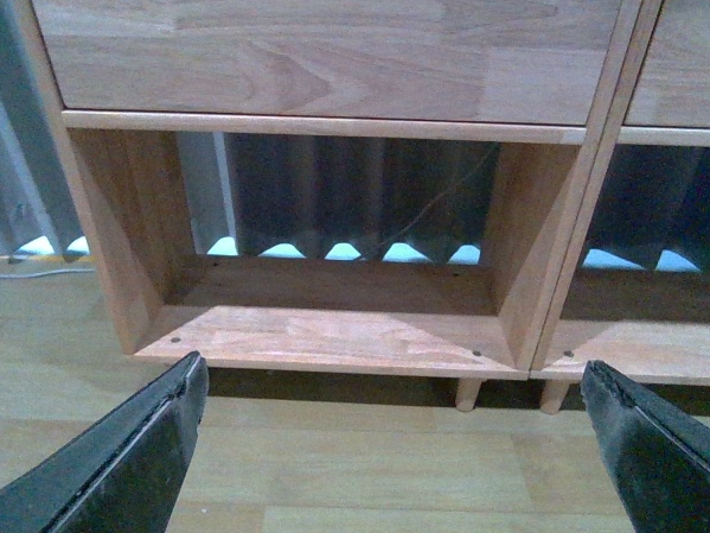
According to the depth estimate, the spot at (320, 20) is 45 centimeters from the camera.
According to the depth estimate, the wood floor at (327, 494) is 64 centimeters from the camera.
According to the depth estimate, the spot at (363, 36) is 45 centimeters from the camera.
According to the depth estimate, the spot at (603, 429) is 9 centimeters from the camera.
